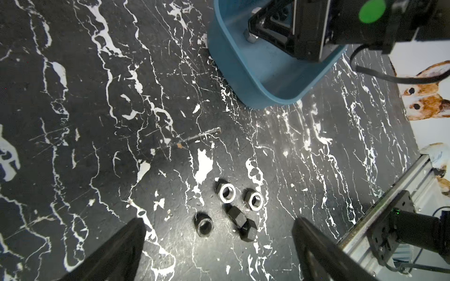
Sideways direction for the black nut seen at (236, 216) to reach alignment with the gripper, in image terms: left.
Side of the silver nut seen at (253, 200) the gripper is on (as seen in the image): left
